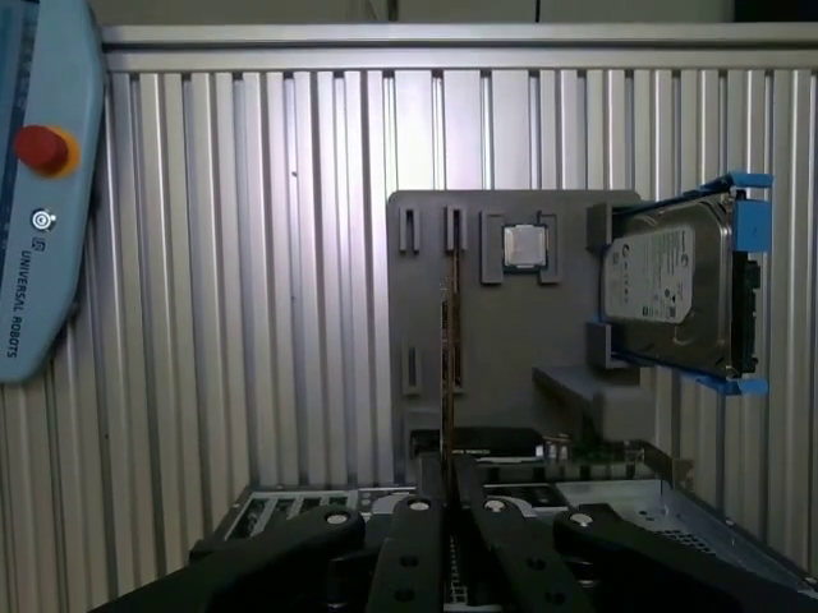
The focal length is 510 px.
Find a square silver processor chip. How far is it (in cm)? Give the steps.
Pixel: (524, 242)
Edges: (504, 247), (547, 247)
Apparent size = 547 - 504 = 43 px
Actual size: about 3.4 cm
Depth = focal length * actual size / apparent size = 510 * 3.4 / 43 = 40.3 cm
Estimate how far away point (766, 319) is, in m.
0.427
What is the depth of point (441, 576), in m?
0.083
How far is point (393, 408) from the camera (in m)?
0.410
